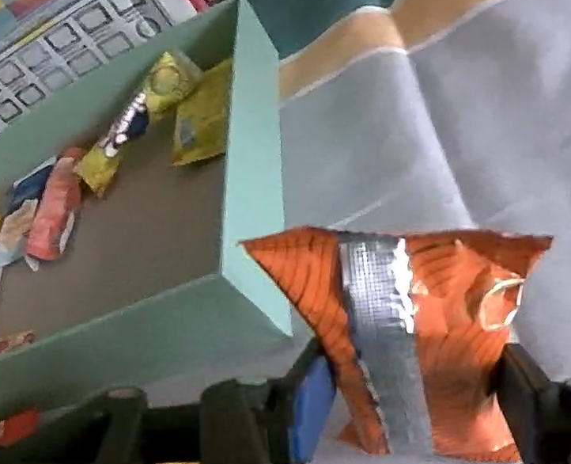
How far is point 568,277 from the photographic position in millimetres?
220

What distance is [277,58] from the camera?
0.421 meters

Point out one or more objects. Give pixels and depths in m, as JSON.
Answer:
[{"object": "orange bag", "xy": [434, 309], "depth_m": 0.116}, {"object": "green box", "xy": [256, 166], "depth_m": 0.305}]

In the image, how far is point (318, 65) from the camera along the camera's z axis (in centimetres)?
38.2

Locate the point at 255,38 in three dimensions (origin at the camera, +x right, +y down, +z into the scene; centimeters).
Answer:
(-2.3, -12.9, 38.4)

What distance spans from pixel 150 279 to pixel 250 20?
18.3cm

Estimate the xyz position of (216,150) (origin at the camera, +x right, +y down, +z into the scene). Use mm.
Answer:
(-44, -50, 365)

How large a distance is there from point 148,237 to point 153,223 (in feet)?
0.035

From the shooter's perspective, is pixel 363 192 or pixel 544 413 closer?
pixel 544 413

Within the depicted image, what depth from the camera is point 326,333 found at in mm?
125

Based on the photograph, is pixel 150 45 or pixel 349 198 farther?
pixel 150 45

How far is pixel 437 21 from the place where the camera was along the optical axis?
34.7cm

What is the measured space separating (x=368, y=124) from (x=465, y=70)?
0.212 ft

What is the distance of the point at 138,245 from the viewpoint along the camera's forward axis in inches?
14.35

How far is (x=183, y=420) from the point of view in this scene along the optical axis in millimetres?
93

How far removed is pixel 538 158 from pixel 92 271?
0.280 m

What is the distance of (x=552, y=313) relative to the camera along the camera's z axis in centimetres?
21.4

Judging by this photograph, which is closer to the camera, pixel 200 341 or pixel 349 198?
pixel 200 341
